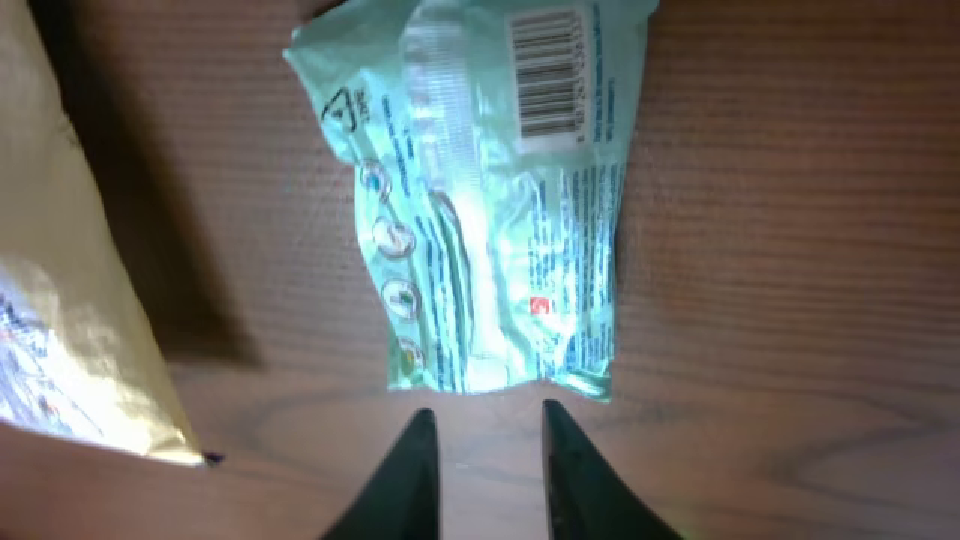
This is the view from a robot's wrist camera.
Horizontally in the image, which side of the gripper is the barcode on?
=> Right
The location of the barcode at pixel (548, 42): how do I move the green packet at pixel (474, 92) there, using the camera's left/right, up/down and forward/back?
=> Right 0.6 in, up 0.3 in, back 0.2 in
